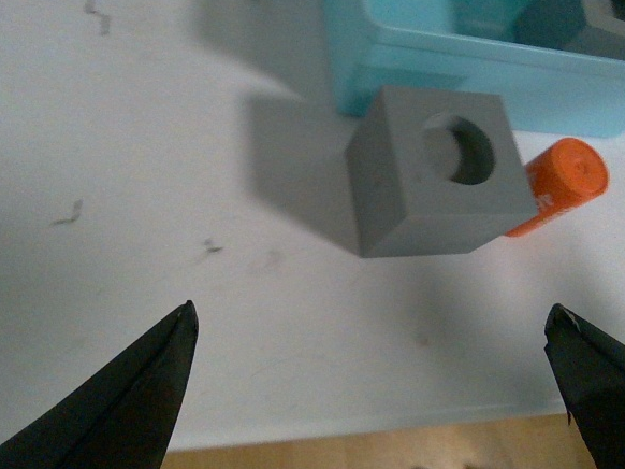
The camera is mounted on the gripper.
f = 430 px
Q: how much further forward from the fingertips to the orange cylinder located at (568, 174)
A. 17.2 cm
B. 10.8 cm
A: A
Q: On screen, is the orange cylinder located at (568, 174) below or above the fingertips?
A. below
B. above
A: B
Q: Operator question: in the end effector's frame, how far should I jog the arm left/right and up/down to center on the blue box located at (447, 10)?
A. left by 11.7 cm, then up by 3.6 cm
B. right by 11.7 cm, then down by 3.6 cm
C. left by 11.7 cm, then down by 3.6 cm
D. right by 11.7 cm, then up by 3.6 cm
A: D
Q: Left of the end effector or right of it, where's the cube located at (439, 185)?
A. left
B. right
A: B
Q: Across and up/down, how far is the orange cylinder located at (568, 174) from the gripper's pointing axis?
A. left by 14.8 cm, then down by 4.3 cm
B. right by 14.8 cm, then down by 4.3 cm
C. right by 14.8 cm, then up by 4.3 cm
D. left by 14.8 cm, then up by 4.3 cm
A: B
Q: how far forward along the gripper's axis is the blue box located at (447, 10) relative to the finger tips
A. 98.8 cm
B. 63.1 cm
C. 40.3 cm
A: C
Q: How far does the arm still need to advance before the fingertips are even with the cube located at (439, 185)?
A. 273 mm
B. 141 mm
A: B
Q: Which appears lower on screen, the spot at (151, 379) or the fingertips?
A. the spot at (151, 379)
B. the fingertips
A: A
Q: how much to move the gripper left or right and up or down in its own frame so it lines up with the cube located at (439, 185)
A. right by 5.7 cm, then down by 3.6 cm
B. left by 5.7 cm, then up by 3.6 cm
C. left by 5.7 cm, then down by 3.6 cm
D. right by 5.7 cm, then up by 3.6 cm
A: A
